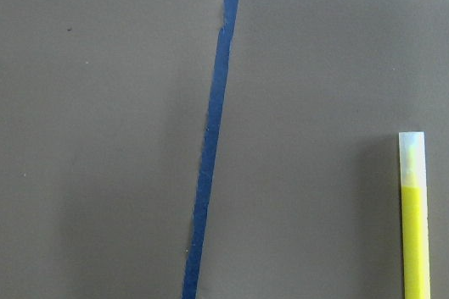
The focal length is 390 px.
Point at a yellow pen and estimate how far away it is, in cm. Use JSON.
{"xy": [413, 234], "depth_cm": 26.2}
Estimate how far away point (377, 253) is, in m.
0.267
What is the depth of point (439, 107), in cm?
26.6
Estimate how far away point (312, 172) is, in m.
0.270
